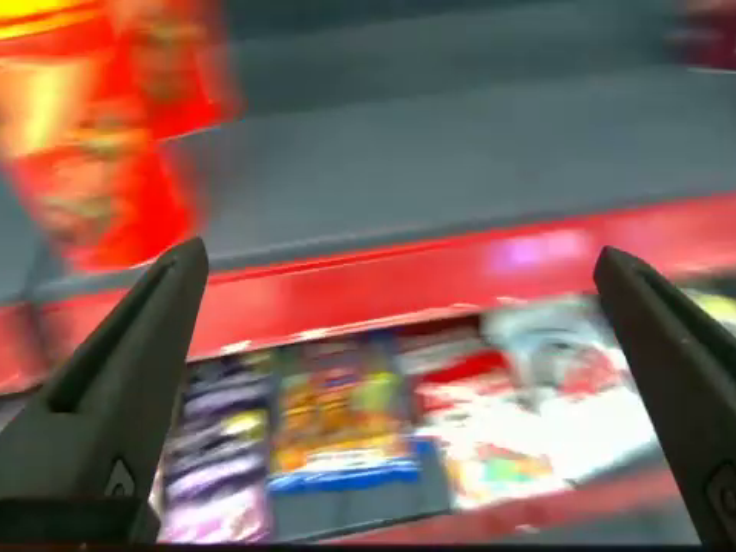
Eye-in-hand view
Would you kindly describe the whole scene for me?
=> The blurry photo shows what look like dark grey shelves with a glossy red strip running across the middle. Bright red and orange packages are at the upper left, and several colourful packages sit in a row below the strip. Dark gripper fingers reach in from the left and right edges.
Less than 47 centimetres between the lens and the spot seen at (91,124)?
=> yes
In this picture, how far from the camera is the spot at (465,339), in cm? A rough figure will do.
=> 65
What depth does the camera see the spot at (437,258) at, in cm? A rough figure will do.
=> 24
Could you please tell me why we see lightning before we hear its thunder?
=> Light travels much faster than sound, so the flash reaches us first.
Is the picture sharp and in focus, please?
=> No, it's blurry.
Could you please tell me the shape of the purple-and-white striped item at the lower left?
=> Roughly rectangular
